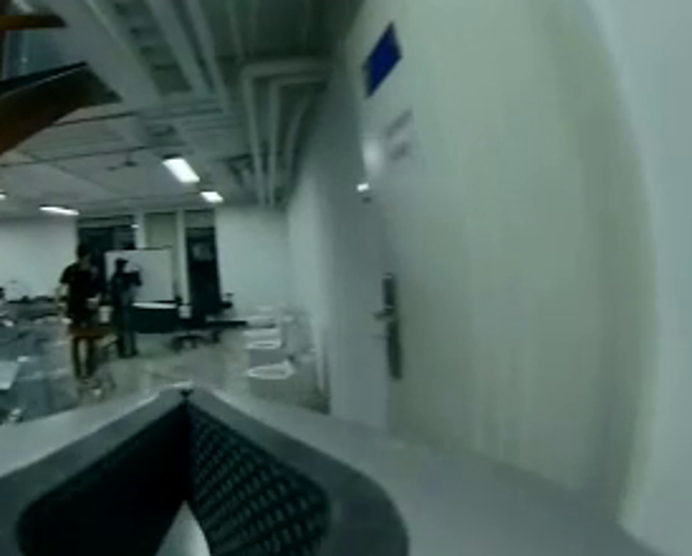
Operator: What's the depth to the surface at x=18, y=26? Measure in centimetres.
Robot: 76.5 cm
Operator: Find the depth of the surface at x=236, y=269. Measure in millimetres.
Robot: 4627 mm
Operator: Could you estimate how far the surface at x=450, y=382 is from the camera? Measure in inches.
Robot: 38.4 in
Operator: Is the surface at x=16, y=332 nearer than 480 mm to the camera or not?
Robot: nope
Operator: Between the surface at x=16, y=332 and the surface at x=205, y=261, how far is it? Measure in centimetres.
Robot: 376.5 cm
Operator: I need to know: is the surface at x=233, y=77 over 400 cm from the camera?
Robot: nope
